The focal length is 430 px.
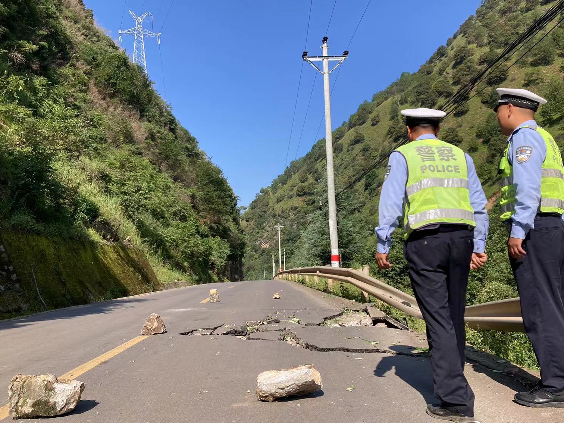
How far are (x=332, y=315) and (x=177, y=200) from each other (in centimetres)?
2857

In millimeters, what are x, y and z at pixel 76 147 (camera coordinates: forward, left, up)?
(19904, 9462, 2945)

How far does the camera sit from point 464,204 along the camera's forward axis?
122 inches

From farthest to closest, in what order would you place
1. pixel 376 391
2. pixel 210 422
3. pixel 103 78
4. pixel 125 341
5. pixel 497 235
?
pixel 497 235 → pixel 103 78 → pixel 125 341 → pixel 376 391 → pixel 210 422

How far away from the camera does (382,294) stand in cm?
754

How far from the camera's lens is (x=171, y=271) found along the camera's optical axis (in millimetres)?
26553

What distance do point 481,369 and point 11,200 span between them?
12701mm

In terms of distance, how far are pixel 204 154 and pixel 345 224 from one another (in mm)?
27129

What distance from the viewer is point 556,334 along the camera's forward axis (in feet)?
9.99

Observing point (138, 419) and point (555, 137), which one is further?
point (555, 137)

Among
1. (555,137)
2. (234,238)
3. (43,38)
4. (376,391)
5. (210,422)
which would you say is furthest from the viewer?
(555,137)

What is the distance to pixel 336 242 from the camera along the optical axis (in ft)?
58.1

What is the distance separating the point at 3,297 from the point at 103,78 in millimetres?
25010

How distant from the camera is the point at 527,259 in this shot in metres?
3.20

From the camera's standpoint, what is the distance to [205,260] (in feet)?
124

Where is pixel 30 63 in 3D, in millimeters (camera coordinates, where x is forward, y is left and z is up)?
(23832, 13889, 8135)

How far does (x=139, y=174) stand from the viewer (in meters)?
25.1

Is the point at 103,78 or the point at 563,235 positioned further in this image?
the point at 103,78

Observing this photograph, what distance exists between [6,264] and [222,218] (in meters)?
36.3

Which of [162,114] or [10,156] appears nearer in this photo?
[10,156]

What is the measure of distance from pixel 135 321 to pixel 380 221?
6.11m

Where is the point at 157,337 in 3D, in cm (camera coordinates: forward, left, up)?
(615, 177, -178)

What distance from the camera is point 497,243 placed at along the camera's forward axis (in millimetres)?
39850
